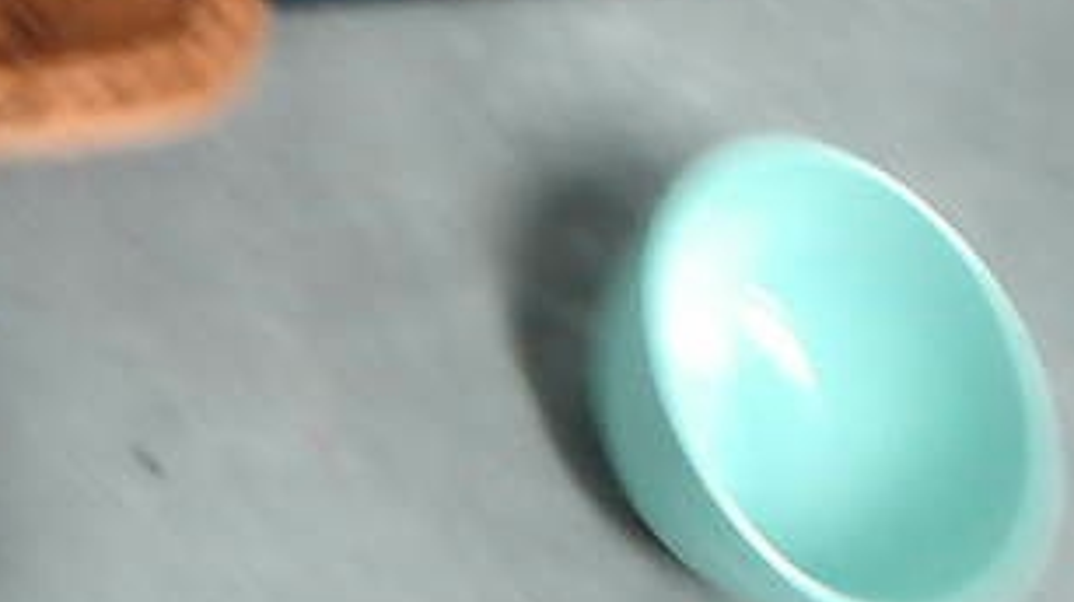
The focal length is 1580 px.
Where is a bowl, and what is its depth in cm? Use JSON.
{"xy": [823, 400], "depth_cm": 43.7}
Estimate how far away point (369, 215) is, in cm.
40.2
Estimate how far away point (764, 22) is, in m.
0.496
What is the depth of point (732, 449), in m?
0.427
